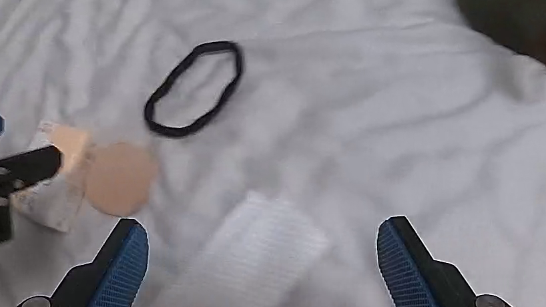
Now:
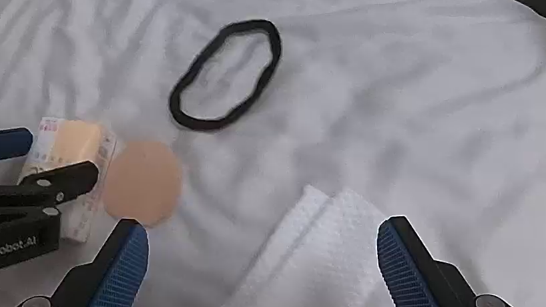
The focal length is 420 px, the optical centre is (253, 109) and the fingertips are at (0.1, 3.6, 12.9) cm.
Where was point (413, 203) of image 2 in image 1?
[339, 212]
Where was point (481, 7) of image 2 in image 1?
[431, 36]
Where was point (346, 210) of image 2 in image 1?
[281, 214]
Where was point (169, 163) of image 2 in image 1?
[142, 164]
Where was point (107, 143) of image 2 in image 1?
[93, 148]
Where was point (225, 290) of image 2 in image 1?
[175, 273]
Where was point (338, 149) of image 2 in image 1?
[280, 161]
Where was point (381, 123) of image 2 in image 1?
[320, 140]
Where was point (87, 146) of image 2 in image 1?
[78, 151]
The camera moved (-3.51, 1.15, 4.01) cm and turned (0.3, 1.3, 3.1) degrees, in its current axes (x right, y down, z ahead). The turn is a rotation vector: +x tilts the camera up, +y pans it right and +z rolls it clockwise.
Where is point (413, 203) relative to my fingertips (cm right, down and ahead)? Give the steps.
Match in image 1: (339, 212)
Lens distortion: too large to triangulate
Depth by eye ≈ 20.9 cm
Right of the camera ≈ 8.6 cm
Down from the camera ≈ 5.0 cm
From the fingertips = (right, down, depth) − fingertips = (8.6, 5.0, 20.9) − (0.1, 3.6, 12.9) = (8.5, 1.4, 8.0) cm
Would the fingertips close on that exact spot? no
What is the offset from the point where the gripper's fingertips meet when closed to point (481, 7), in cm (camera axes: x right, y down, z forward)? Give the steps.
Match in image 1: (431, 36)
Lens distortion: too large to triangulate
Depth by eye ≈ 26.2 cm
Right of the camera ≈ 16.4 cm
Down from the camera ≈ -7.4 cm
From the fingertips = (right, down, depth) − fingertips = (16.4, -7.4, 26.2) − (0.1, 3.6, 12.9) = (16.3, -11.0, 13.3) cm
Would the fingertips close on that exact spot? no
